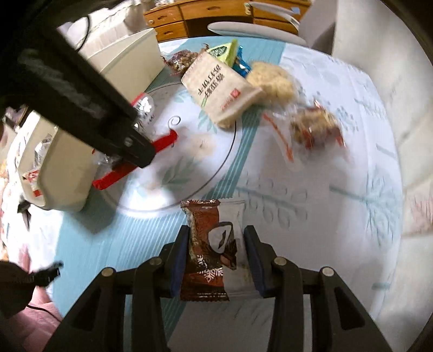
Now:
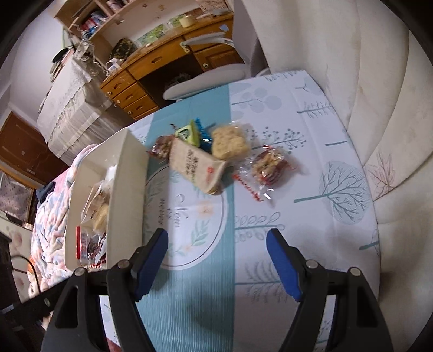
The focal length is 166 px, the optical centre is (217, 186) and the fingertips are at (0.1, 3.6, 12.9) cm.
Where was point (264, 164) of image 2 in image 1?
[313, 118]
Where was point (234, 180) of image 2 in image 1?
[260, 123]
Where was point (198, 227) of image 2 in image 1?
[182, 165]
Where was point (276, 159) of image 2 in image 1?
[329, 121]
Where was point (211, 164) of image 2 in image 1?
[240, 86]
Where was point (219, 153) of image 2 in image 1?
[255, 82]
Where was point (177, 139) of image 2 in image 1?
[206, 53]
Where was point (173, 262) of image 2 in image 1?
[124, 201]
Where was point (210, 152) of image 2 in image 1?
[243, 76]
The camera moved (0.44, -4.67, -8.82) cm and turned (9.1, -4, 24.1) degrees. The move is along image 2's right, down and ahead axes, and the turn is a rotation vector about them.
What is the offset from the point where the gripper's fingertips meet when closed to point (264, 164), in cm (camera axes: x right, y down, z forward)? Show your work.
Same point in image 1: (313, 118)
Lens distortion: too large to triangulate
Depth ≈ 22.2 cm
Right of the camera ≈ 6.5 cm
Down from the camera ≈ -3.1 cm
Offset = (right, down, depth) − fingertips = (6.5, -3.1, 22.2) − (0.1, 3.6, 12.9) = (6.4, -6.7, 9.3) cm
Would the fingertips close on that exact spot? no
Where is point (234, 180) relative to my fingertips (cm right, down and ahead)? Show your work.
Same point in image 1: (260, 123)
Lens distortion: too large to triangulate
Depth ≈ 26.4 cm
Right of the camera = (x − centre x) × depth ÷ focal length = (234 − 217) × 26.4 ÷ 166 = 2.7 cm
Down from the camera = (y − centre y) × depth ÷ focal length = (180 − 186) × 26.4 ÷ 166 = -1.0 cm
Offset = (right, down, depth) − fingertips = (2.7, -1.0, 26.4) − (0.1, 3.6, 12.9) = (2.6, -4.6, 13.5) cm
Would the fingertips close on that exact spot? no
